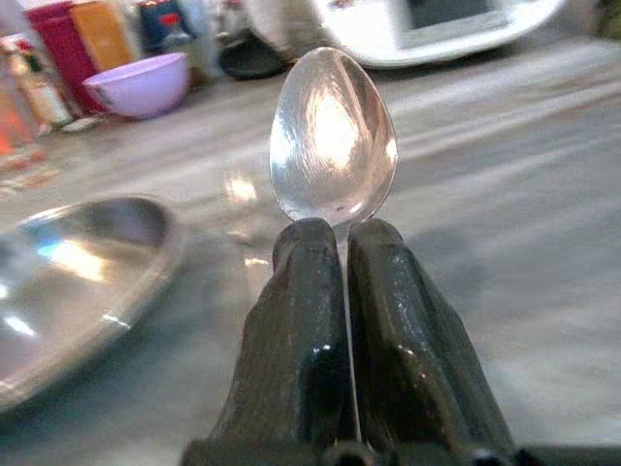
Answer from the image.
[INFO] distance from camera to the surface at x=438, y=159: 10 inches
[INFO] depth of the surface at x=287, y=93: 5 inches
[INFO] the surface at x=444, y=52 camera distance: 15 inches
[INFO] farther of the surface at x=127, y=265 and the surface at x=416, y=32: the surface at x=416, y=32
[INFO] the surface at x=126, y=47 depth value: 23 inches
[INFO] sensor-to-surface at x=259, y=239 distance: 9 inches
